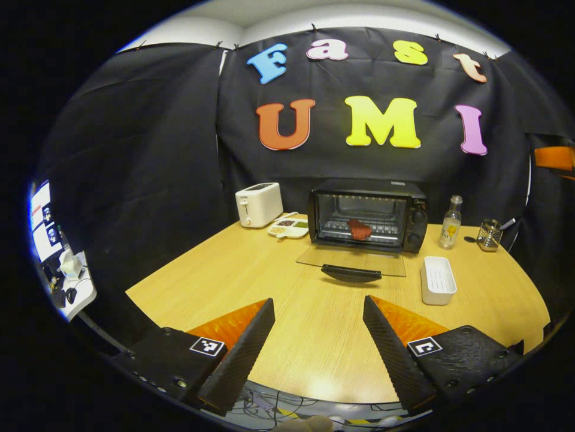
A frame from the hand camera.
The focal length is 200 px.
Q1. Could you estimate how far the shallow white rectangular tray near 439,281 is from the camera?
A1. 31.3 cm

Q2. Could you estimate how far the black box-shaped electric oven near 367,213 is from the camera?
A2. 67.8 cm

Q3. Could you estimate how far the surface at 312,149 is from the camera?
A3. 84.6 cm

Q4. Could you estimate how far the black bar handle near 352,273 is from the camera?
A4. 38.9 cm

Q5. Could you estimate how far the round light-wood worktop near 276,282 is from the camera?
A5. 44.3 cm

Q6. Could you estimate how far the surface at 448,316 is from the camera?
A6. 22.5 cm

